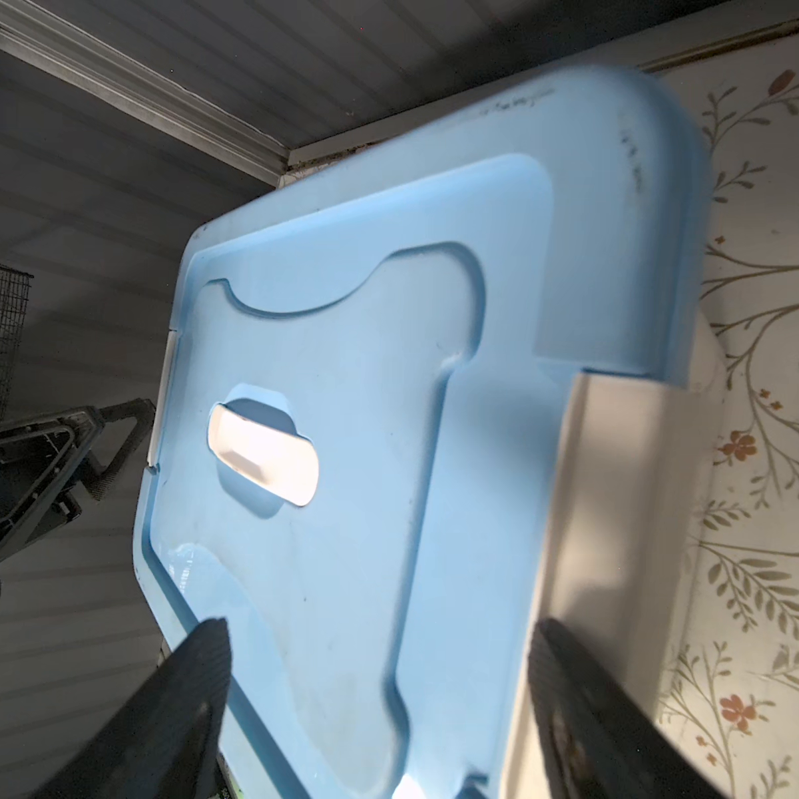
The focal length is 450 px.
Distance from the claw tips to the blue lid is estimated at 9.5 cm.
